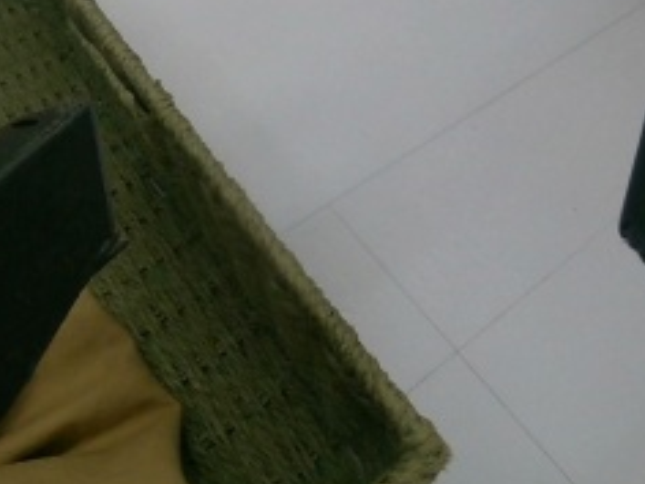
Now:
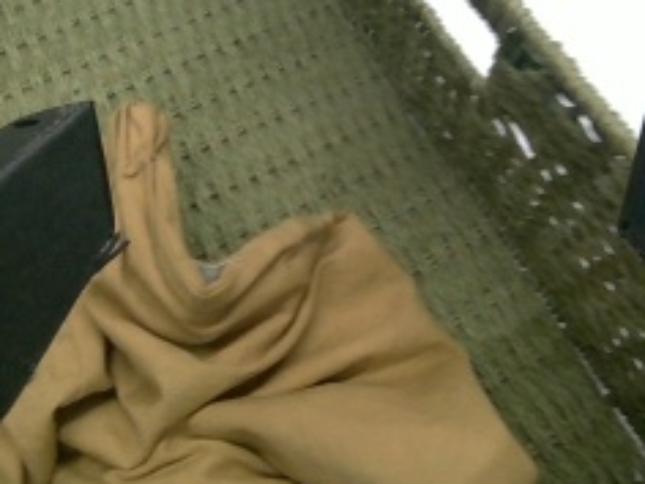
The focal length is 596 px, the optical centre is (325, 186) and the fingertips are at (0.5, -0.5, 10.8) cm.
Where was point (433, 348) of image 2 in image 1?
[143, 407]
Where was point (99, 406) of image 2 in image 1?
out of view
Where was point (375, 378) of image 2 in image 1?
[84, 447]
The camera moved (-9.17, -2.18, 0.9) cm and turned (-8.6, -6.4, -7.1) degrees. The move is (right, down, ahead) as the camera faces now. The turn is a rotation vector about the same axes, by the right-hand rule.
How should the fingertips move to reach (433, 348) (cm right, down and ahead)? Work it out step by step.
In image 1: (143, 407)
Lens distortion: small
Corrected for the turn = (143, 407) rotated by (8.6, 6.4, 7.1) degrees = (201, 287)
Disparity in x = 201 - 433 = -232 px
Pixels from centre = 201 - 325 = -124 px
Depth = (focal length * move right - pixels from centre * move ahead) / disparity = (596 * (-9.17) - (-124) * 0.9) / (-232) = (-5465.32 - (-111.6)) / (-232) = -5353.72 / (-232) = 23.1 cm
Right of the camera = (x - centre x) * depth / focal length = (433 - 325) * 23.1 / 596 = 4.2 cm
Down from the camera = (y - centre y) * depth / focal length = (348 - 186) * 23.1 / 596 = 6.3 cm
From the fingertips = (right, down, depth) - fingertips = (4.2, 6.3, 23.1) - (0.5, -0.5, 10.8) = (3.7, 6.8, 12.3) cm
Between the fingers? no
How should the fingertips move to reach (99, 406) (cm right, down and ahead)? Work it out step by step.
In image 1: out of view, so can't triangulate
Depth by eye: about 21.3 cm
Right of the camera = (x - centre x) * depth / focal length = (99 - 325) * 21.3 / 596 = -8.1 cm
Down from the camera = (y - centre y) * depth / focal length = (406 - 186) * 21.3 / 596 = 7.9 cm
From the fingertips = (right, down, depth) - fingertips = (-8.1, 7.9, 21.3) - (0.5, -0.5, 10.8) = (-8.6, 8.4, 10.5) cm
Between the fingers? no
